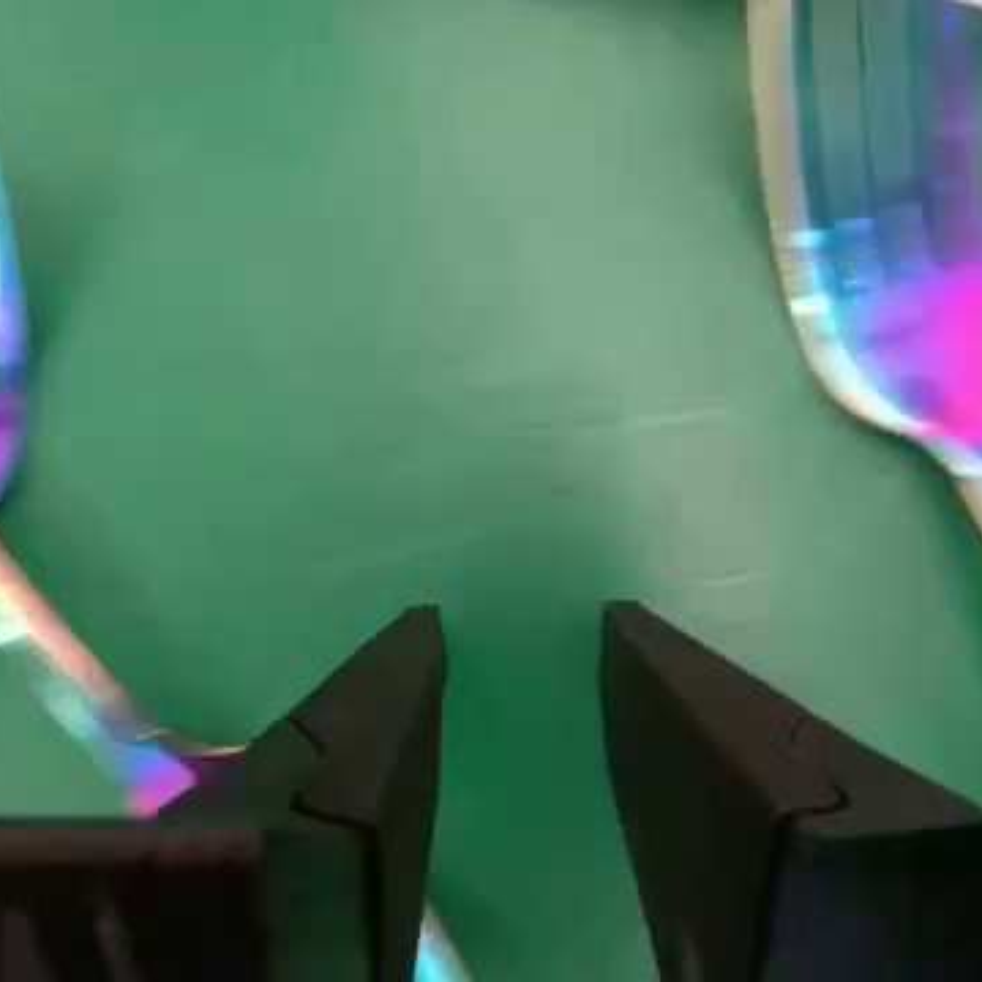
> If the gripper moves 30 millimetres in the direction it points, is it still short of the blue iridescent fork at [915, 331], or not?
No
> you need to point at the blue iridescent fork at [915, 331] - up or down in your camera picture?
Up
> Do we move right or left to line up with the blue iridescent fork at [915, 331]?
Right
